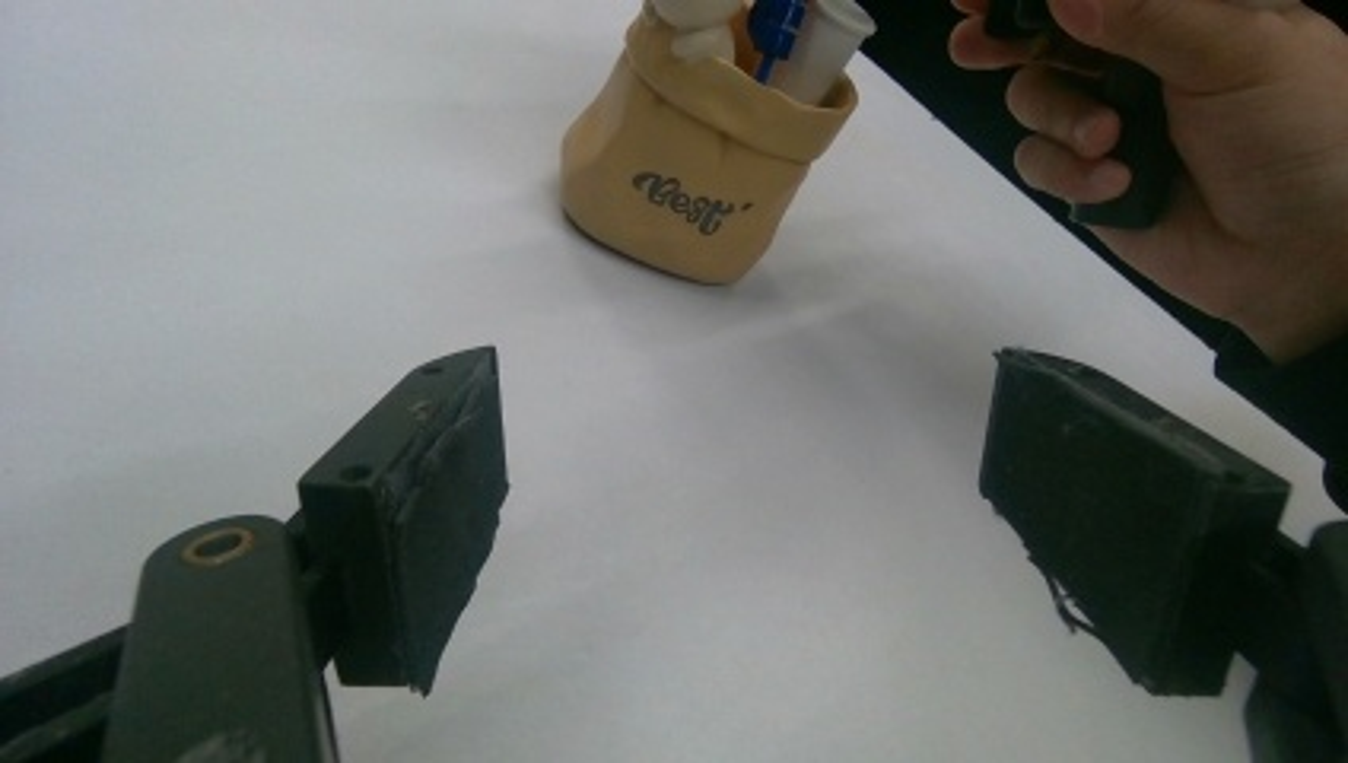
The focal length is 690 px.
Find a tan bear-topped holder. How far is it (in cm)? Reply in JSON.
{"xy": [691, 147], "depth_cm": 21.5}
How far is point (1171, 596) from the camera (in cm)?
7.0
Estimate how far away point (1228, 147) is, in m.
0.190
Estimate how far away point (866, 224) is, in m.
0.356
